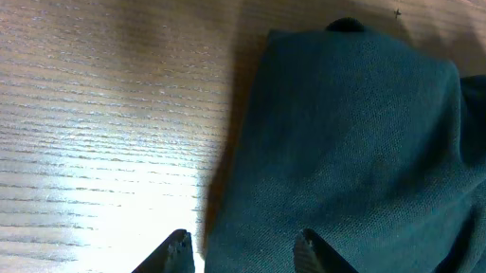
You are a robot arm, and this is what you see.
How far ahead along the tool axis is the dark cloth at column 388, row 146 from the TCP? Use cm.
For the fingertips to be even with the dark cloth at column 388, row 146, the arm must advance 5.2 cm.
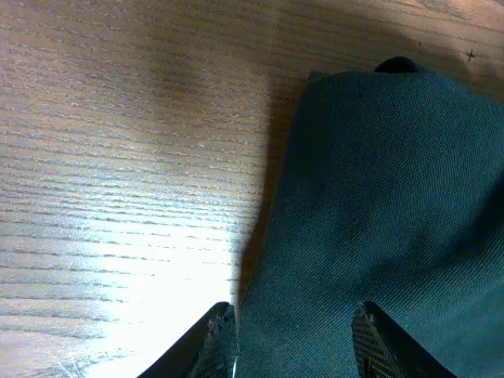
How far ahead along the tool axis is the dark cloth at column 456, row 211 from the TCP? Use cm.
For the fingertips to be even with the dark cloth at column 456, row 211, the arm must advance 4.7 cm.
